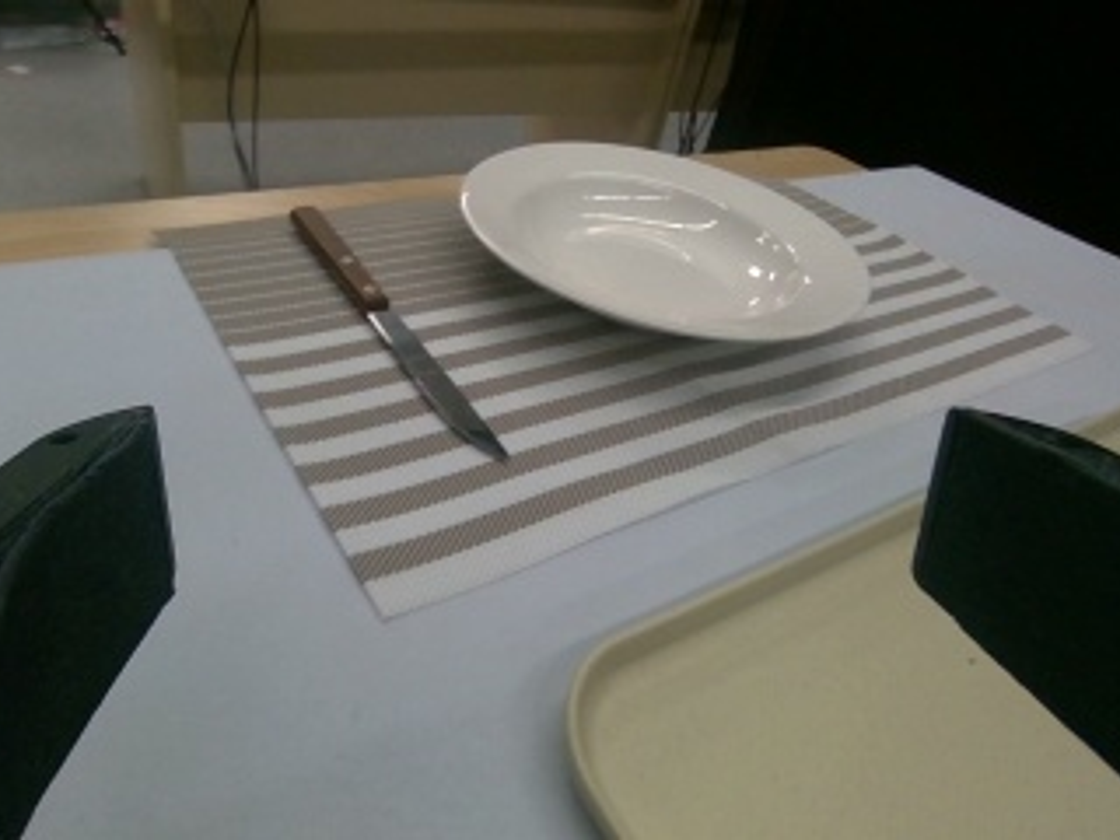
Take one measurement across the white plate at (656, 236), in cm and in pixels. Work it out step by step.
Actual size ≈ 20.5 cm
Edges: (464, 198), (867, 287)
Apparent size = sqrt((867 - 464)^2 + (287 - 198)^2) = 413 px
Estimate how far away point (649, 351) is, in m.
0.364
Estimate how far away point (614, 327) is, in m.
0.379
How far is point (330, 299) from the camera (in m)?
0.363
